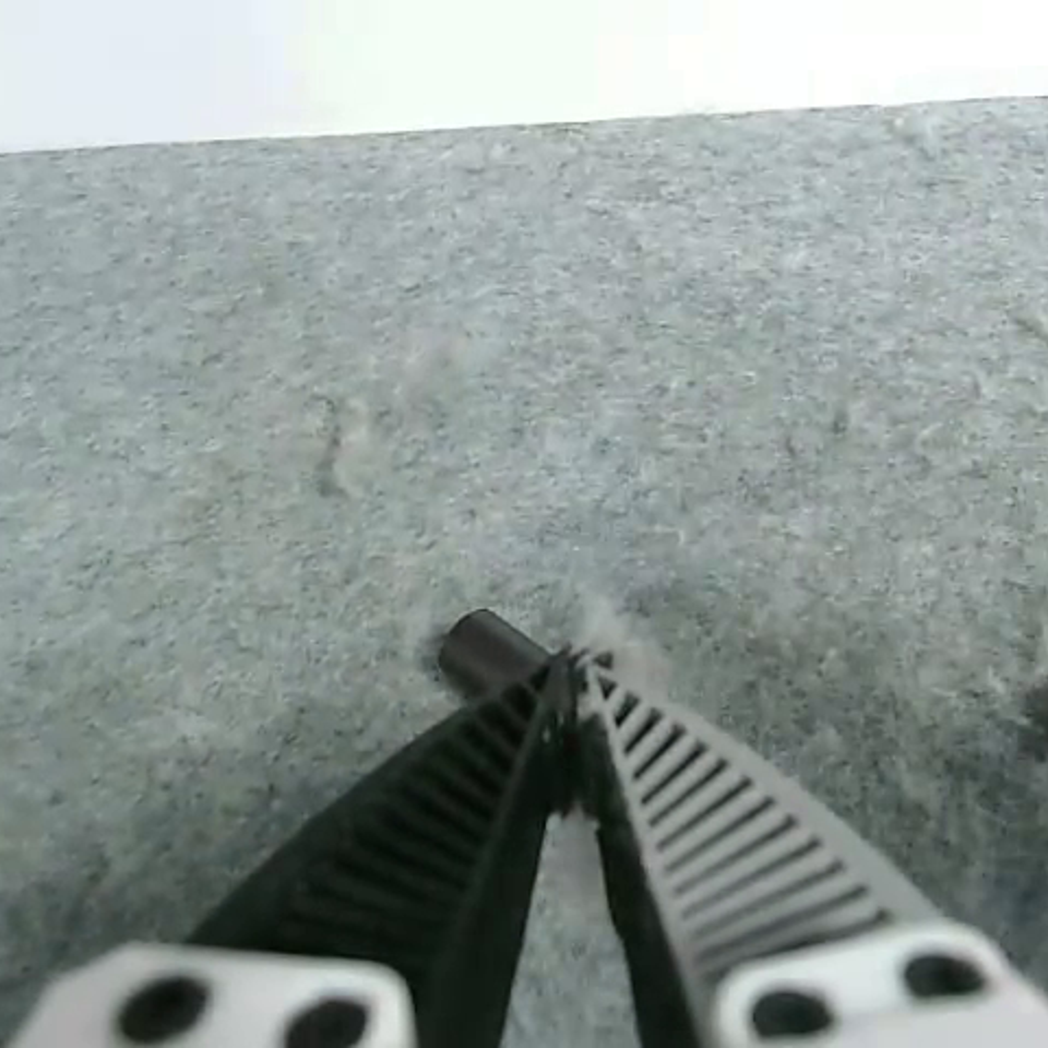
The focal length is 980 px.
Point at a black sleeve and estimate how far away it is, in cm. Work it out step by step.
Position in the image: (490, 649)
Edges: (456, 690), (517, 630)
Apparent size = √((517 − 456)² + (690 − 630)²) = 86 px
Actual size ≈ 1.9 cm
Distance from the camera = focal length × actual size ÷ apparent size = 980 × 1.9 ÷ 86 = 21.7 cm
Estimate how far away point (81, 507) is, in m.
0.270
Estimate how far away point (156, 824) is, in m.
0.205
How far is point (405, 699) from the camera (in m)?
0.223
